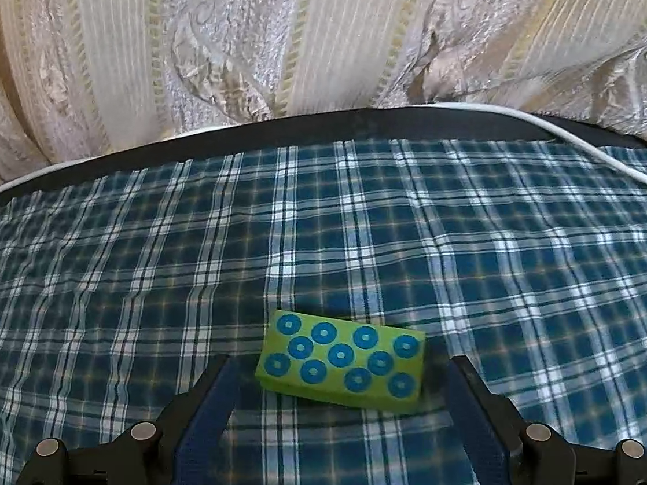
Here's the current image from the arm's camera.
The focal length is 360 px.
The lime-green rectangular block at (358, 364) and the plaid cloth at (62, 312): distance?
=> approx. 7 in
